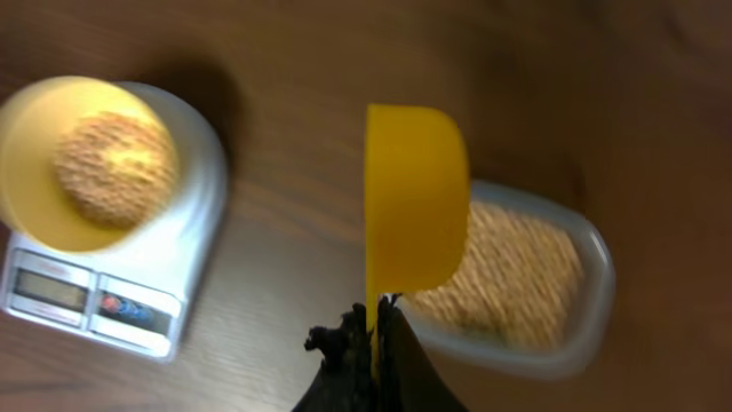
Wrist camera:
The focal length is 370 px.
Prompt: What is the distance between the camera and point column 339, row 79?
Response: About 33.1 cm from the camera.

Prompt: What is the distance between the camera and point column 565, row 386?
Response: About 34.0 cm from the camera.

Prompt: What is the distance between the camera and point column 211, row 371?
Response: About 33.4 cm from the camera.

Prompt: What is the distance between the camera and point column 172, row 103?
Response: About 29.4 cm from the camera.

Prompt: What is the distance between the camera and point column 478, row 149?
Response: About 33.5 cm from the camera.

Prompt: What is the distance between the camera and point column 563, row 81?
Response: About 33.6 cm from the camera.

